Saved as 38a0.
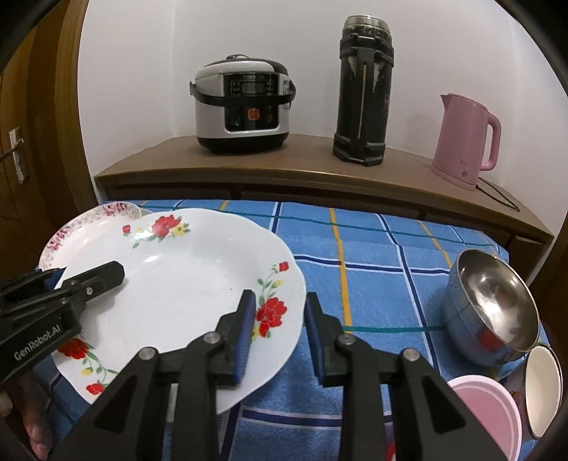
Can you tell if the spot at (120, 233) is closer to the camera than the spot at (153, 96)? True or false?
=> true
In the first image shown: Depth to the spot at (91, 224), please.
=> approximately 24.3 centimetres
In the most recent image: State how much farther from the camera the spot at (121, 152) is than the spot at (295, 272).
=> approximately 30.5 centimetres
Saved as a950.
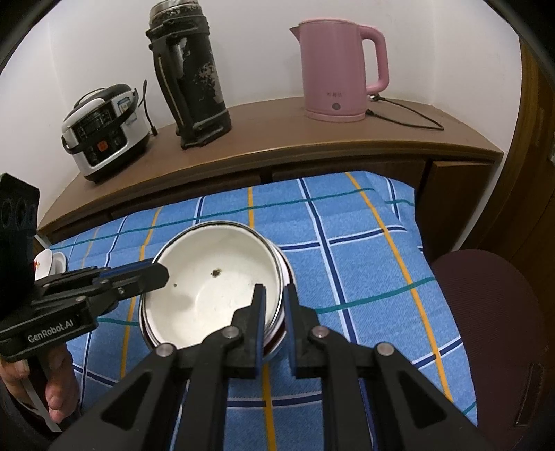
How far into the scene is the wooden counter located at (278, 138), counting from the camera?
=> approximately 33.8 centimetres
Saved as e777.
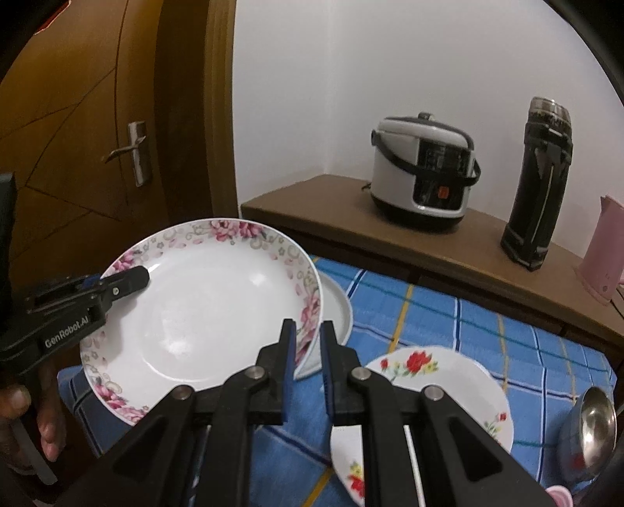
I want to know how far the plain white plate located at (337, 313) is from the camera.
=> approximately 29.1 centimetres
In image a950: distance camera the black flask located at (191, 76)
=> approximately 27.4 centimetres
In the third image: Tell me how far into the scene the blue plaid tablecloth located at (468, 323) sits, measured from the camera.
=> approximately 26.3 centimetres
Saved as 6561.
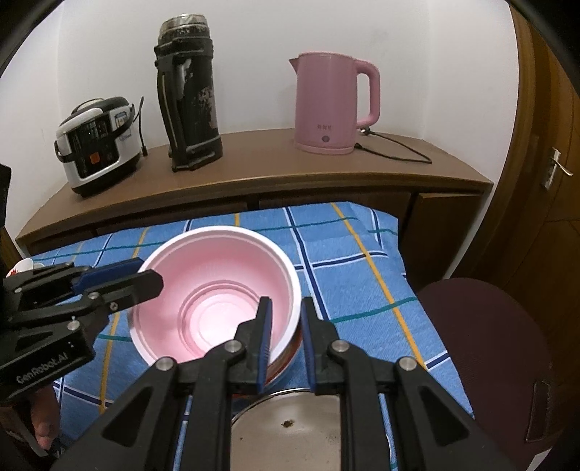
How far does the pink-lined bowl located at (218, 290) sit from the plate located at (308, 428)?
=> approximately 13.8 centimetres
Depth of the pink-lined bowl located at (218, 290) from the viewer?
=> approximately 18.0 centimetres
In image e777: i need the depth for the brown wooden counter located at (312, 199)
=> approximately 52.5 centimetres
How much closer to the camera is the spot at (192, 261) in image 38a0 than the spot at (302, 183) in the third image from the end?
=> 14.5 centimetres
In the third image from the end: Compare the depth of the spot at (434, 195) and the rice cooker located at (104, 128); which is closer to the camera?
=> the rice cooker located at (104, 128)
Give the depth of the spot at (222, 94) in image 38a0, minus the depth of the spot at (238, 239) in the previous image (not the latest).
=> 12.3 centimetres
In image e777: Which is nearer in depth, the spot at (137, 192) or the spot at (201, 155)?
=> the spot at (201, 155)
